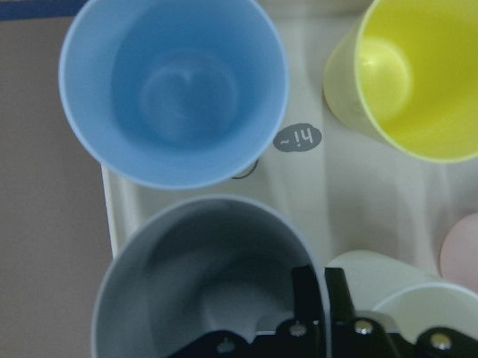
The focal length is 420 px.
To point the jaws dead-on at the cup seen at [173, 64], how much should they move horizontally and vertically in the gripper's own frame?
72mm left, 92mm up

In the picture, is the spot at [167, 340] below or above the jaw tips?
below

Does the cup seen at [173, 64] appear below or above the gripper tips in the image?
above

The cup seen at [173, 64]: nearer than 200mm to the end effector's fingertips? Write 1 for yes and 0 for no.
1

